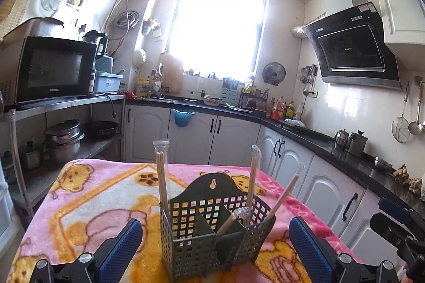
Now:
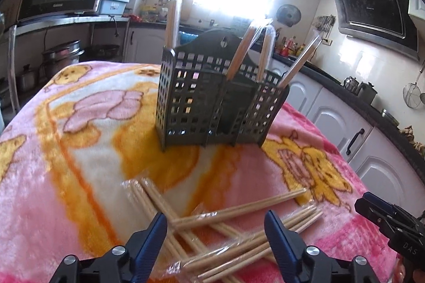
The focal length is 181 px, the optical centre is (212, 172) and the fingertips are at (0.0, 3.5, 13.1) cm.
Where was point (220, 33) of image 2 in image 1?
[209, 176]
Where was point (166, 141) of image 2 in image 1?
[174, 279]
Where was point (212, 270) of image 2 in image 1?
out of view
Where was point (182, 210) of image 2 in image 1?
out of view
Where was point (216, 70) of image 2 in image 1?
[209, 208]
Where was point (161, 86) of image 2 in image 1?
[163, 230]
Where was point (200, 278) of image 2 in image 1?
out of view
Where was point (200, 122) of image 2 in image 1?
[199, 265]
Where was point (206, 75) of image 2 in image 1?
[201, 238]
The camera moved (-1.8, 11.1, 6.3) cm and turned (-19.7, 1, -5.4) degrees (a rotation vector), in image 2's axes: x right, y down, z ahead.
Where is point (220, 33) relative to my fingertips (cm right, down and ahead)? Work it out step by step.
Match in image 1: (209, 176)
Lens distortion: too large to triangulate
Depth by eye ≈ 20.1 cm
Right of the camera ≈ 1.2 cm
Down from the camera ≈ -19.9 cm
Offset = (right, down, depth) - fingertips = (1.2, -19.9, 20.1) - (0.0, 3.5, 13.1) = (1.2, -23.4, 7.0) cm
Is that point where the fingertips would close? no
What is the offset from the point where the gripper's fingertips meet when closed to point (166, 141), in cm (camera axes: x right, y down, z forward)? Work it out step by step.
Match in image 1: (174, 279)
Lens distortion: too large to triangulate
Depth by eye ≈ 22.0 cm
Right of the camera ≈ -5.9 cm
Down from the camera ≈ -3.9 cm
Offset = (right, down, depth) - fingertips = (-5.9, -3.9, 22.0) - (0.0, 3.5, 13.1) = (-5.9, -7.4, 8.9) cm
Is that point where the fingertips would close? no
